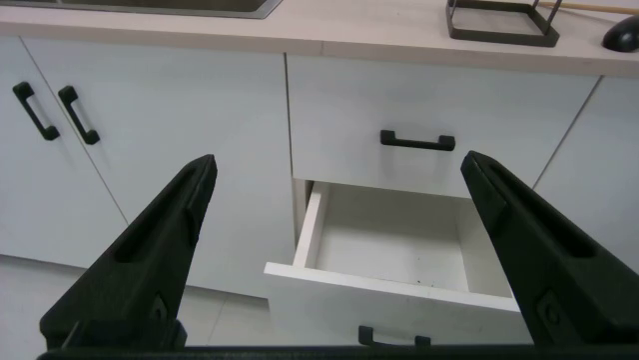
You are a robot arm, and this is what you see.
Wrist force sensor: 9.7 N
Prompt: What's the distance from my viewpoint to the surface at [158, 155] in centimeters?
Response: 55.9 cm

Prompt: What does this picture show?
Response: It shows your gripper in front of white kitchen units, with one drawer pulled open.

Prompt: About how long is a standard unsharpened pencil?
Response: A standard unsharpened pencil is about 19 centimetres long.

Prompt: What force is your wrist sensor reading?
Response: My wrist force sensor reads 9.7 N.

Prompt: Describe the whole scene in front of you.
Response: You are facing a row of white kitchen cabinets and drawers with black handles under a light countertop. The lower drawer is pulled open and looks mostly empty, while the one above it is closed. Part of a sink, a black metal frame and a rounded black object are on the counter, and your two dark gripper fingers are in the foreground.

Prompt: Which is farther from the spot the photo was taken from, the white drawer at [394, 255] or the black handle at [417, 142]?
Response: the white drawer

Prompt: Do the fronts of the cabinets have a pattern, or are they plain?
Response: Plain, no pattern

